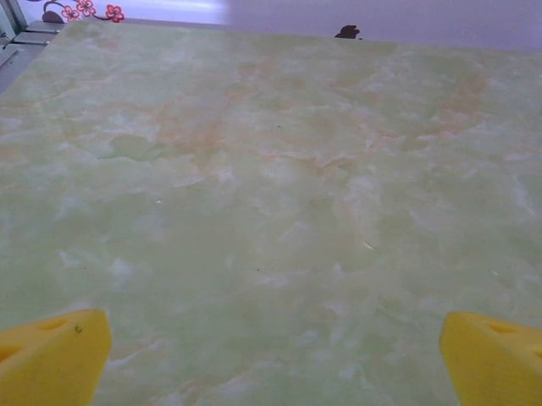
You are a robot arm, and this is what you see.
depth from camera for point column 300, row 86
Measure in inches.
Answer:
Depth: 12 in.
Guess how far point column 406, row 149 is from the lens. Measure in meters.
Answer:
It's roughly 0.26 m from the lens.
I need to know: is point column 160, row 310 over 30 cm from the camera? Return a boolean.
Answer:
false
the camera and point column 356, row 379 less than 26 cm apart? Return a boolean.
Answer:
true
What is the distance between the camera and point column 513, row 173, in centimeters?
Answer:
Somewhere near 25 cm.
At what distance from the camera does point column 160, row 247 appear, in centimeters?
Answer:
That's 18 cm.
